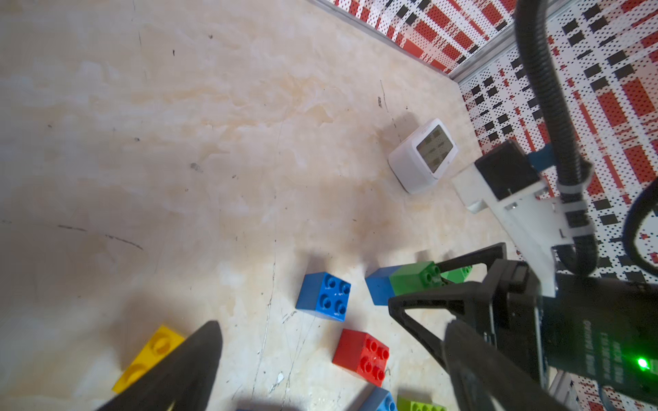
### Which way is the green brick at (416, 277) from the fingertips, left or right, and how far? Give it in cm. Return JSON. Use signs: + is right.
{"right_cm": 8.1}

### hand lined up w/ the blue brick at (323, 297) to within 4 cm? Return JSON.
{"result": false}

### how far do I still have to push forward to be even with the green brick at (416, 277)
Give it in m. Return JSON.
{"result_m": 0.105}

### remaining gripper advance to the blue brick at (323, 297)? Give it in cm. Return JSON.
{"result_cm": 7.9}

